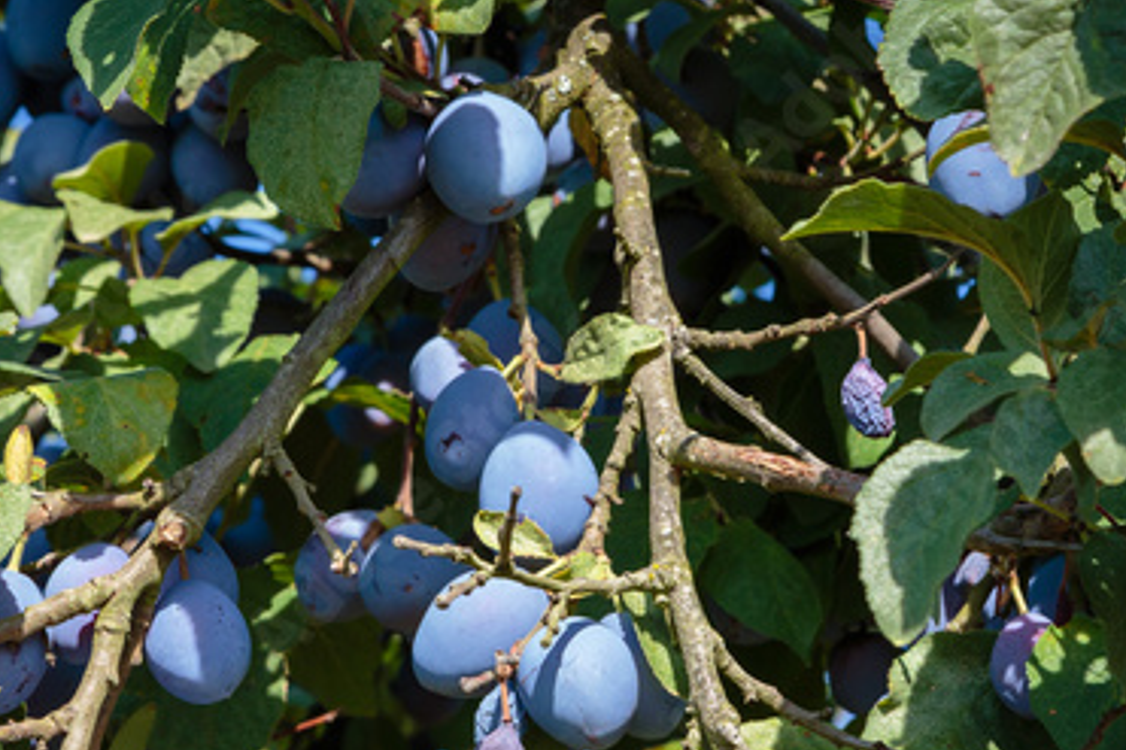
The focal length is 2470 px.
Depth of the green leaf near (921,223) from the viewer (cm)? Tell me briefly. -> 71.8 centimeters.
